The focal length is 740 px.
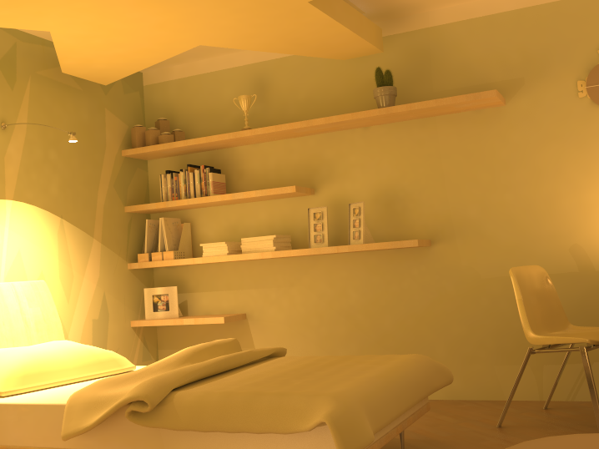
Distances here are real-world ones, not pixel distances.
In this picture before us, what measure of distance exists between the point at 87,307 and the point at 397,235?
6.69 feet

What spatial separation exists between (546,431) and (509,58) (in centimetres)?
216

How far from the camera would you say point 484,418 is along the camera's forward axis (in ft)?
12.9

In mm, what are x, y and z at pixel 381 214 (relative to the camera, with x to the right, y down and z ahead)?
(523, -67, 4717)

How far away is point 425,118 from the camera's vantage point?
182 inches

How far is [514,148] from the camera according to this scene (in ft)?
14.4

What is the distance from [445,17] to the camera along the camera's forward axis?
15.0ft

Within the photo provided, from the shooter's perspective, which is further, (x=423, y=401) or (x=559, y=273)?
(x=559, y=273)

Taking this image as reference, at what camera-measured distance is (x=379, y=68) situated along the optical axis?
4.55m

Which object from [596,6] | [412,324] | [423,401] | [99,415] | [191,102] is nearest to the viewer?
[99,415]

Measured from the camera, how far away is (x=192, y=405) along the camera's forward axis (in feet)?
8.75

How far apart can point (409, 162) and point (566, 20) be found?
4.02 ft

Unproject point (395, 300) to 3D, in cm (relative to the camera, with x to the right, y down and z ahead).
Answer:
(60, 47, 467)

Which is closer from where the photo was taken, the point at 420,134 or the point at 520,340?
the point at 520,340

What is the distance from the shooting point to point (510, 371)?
172 inches

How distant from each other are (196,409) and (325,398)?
50 cm

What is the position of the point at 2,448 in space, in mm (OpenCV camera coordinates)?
(-1234, 932, 3083)

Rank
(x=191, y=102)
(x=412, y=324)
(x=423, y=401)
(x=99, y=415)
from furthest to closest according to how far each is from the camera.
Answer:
(x=191, y=102) → (x=412, y=324) → (x=423, y=401) → (x=99, y=415)

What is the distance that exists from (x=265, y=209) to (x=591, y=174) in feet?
6.82

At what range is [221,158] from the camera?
5221mm

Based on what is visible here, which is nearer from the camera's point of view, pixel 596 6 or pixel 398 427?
pixel 398 427

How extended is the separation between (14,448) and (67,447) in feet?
0.91

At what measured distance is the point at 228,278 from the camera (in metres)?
5.17
